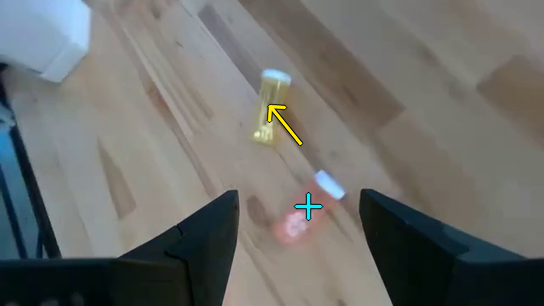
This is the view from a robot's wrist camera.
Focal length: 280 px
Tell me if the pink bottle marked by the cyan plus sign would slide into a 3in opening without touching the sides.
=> yes
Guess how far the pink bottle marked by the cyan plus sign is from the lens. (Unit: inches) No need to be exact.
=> roughly 9in
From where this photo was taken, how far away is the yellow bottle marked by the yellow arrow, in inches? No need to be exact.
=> roughly 10in
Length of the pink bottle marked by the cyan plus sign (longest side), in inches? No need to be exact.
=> roughly 3in
